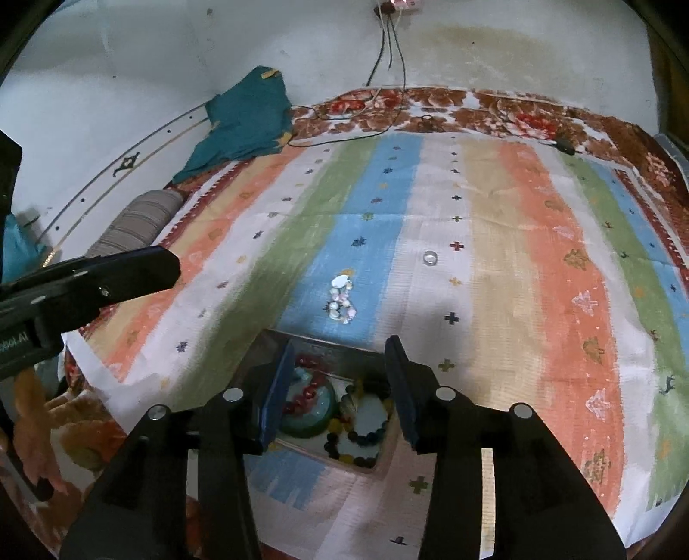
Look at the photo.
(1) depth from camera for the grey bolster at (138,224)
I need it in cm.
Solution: That's 57.1cm.
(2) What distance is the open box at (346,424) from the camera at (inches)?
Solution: Close to 8.7in.
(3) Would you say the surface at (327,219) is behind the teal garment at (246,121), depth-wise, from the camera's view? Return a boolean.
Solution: False
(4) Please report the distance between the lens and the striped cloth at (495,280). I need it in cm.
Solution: Close to 28.8cm.
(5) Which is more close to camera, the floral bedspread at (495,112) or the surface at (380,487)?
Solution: the surface at (380,487)
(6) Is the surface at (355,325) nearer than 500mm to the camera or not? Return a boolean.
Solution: True
